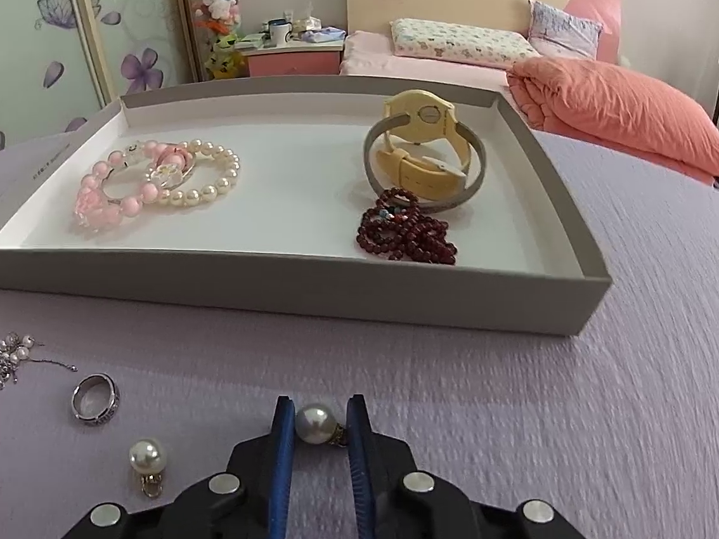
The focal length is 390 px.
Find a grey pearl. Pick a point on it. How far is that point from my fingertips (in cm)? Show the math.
Where the fingertips would meet: pixel (324, 418), depth ≈ 12.9 cm
Grey pearl: pixel (316, 423), depth ≈ 11.8 cm
Forward = object depth - fingertip depth = 11.8 - 12.9 = -1.1 cm
Right of the fingertips ≈ -0.3 cm
Down from the fingertips ≈ -0.1 cm
Total distance = sqrt(forward^2 + right^2 + down^2) = sqrt((-1.1)^2 + (-0.3)^2 + (-0.1)^2) = 1.1 cm
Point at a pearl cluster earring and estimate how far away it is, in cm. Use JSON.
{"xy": [13, 349], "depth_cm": 15.3}
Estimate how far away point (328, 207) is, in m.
0.202
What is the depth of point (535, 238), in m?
0.182
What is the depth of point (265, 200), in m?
0.210
